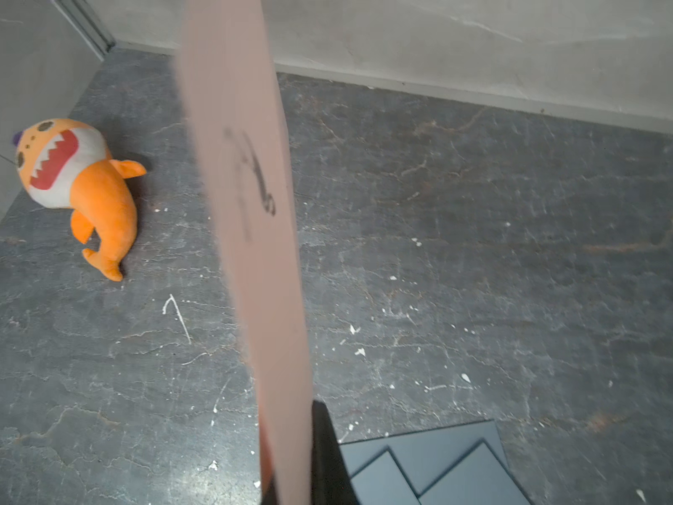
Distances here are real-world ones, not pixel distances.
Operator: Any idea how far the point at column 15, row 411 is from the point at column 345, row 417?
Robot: 410 mm
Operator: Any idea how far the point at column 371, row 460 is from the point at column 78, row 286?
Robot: 429 mm
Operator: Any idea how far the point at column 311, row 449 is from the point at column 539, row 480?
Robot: 327 mm
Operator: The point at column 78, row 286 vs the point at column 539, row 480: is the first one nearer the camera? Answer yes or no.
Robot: no
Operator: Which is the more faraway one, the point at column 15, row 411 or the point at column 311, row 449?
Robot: the point at column 15, row 411
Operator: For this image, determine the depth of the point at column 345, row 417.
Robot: 304 mm
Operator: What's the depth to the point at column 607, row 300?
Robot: 326 mm
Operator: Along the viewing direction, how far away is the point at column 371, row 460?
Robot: 292 mm
